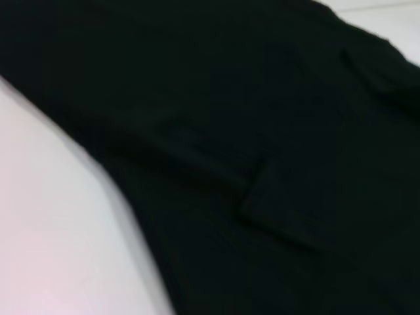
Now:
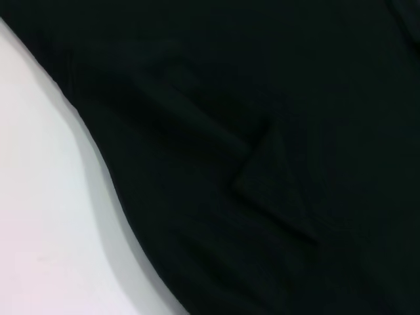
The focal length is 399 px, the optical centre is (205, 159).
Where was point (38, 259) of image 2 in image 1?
[84, 277]
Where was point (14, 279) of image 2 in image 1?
[66, 294]
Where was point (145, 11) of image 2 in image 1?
[154, 86]
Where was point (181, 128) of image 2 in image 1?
[194, 168]
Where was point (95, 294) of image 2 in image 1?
[135, 303]
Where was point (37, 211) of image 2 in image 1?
[80, 240]
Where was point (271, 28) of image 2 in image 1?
[259, 90]
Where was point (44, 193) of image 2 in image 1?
[85, 225]
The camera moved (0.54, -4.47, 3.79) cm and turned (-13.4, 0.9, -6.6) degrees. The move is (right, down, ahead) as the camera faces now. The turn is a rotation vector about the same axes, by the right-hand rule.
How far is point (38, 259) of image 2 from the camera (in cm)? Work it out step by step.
In image 1: (84, 277)
Lens distortion: small
Corrected for the turn = (84, 277) rotated by (13.4, -0.9, 6.6) degrees = (74, 167)
Disparity in y = 167 − 259 = -92 px
Pixels from centre = 167 − 159 = 8 px
Depth = (focal length × move down − pixels from centre × move ahead) ÷ disparity = (399 × (-4.47) − 8 × 3.79) ÷ (-92) = (-1783.53 − 30.32) ÷ (-92) = -1813.85 ÷ (-92) = 19.7 cm
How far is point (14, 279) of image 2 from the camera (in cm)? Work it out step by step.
In image 1: (66, 294)
Lens distortion: small
Corrected for the turn = (66, 294) rotated by (13.4, -0.9, 6.6) degrees = (56, 180)
Disparity in y = 180 − 279 = -99 px
Pixels from centre = 180 − 159 = 21 px
Depth = (focal length × move down − pixels from centre × move ahead) ÷ disparity = (399 × (-4.47) − 21 × 3.79) ÷ (-99) = (-1783.53 − 79.59) ÷ (-99) = -1863.12 ÷ (-99) = 18.8 cm
